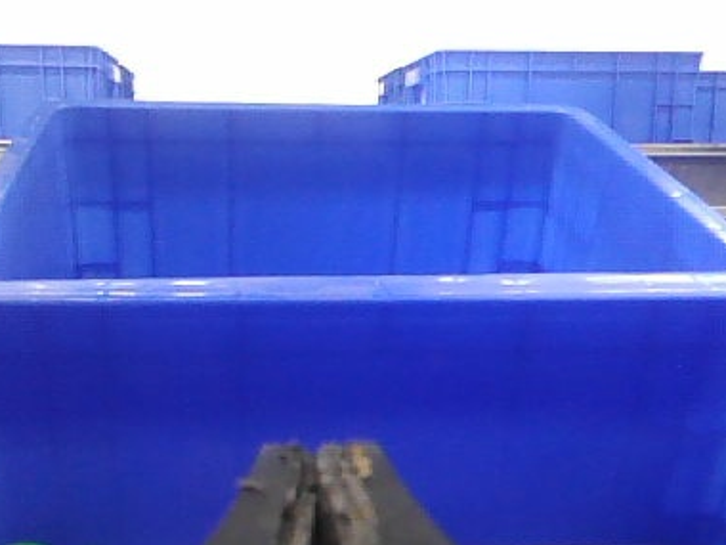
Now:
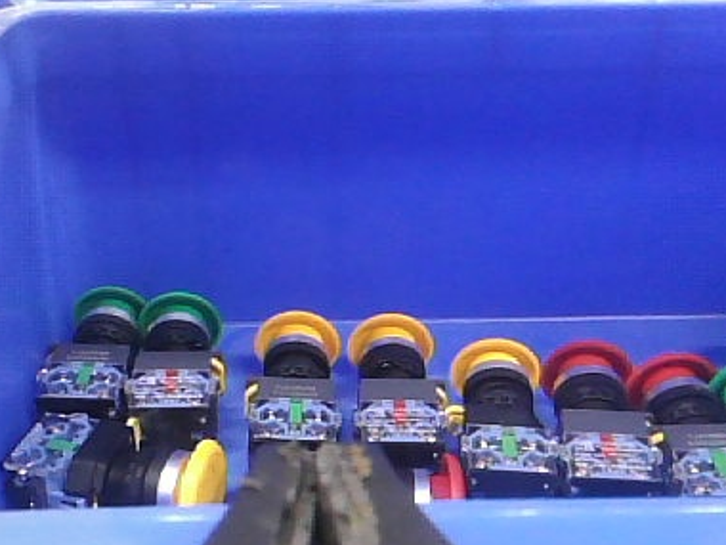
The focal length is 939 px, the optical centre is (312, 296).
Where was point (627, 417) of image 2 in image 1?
out of view
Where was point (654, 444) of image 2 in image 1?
out of view
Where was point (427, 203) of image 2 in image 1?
hidden
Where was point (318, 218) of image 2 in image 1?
[224, 469]
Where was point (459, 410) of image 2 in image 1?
out of view
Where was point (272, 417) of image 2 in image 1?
out of view
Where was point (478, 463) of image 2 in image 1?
out of view
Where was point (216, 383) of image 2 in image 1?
out of view
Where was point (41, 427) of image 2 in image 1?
out of view
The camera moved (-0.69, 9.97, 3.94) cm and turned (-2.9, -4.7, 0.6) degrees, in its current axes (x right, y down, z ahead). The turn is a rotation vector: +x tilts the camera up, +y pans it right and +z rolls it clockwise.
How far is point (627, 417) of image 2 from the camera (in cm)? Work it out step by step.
Match in image 1: out of view, so can't triangulate
Depth by eye ≈ 36.3 cm
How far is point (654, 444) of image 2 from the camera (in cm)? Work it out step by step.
Match in image 1: out of view, so can't triangulate
Depth by eye ≈ 35.4 cm
